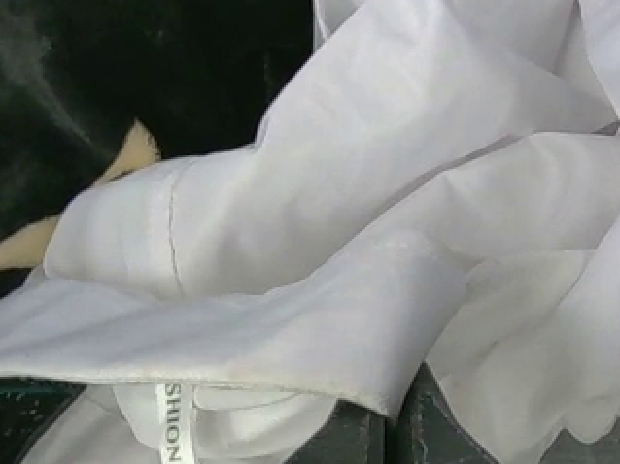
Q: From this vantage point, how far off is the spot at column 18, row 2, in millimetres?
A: Depth: 319 millimetres.
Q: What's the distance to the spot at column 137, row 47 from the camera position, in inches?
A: The camera is 12.6 inches from the spot at column 137, row 47.
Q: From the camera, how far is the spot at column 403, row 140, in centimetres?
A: I'd say 20.1 centimetres.
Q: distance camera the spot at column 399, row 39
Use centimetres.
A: Approximately 19.9 centimetres.
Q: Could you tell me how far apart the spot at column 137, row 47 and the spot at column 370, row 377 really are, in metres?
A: Around 0.235 metres.
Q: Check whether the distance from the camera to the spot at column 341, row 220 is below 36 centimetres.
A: Yep
